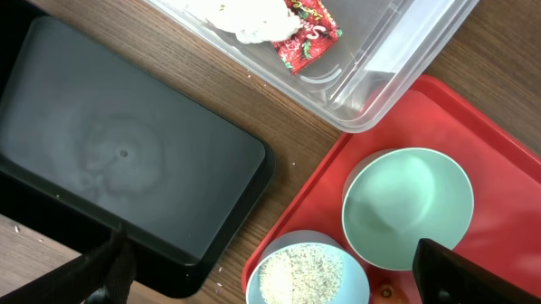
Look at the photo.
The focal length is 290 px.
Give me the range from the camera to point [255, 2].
Maybe 23.1 centimetres.
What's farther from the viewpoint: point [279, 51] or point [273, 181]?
Point [273, 181] is the farther one.
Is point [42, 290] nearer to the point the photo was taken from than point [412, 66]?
yes
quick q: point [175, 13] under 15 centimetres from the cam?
no
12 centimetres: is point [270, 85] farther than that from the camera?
yes
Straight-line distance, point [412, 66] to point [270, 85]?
13.8 centimetres
